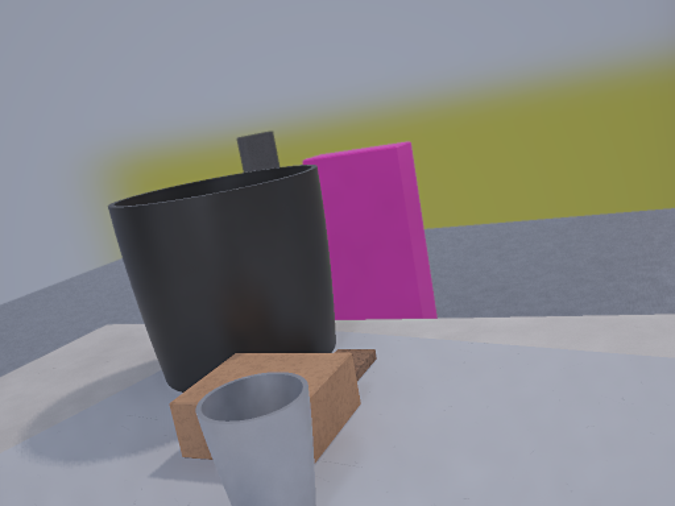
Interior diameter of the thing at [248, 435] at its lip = 1.7 in
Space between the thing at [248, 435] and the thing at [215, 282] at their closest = 4.8 in
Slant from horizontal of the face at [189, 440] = 90°
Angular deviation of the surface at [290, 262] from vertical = 3°
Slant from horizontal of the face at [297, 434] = 84°
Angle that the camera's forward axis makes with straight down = 78°
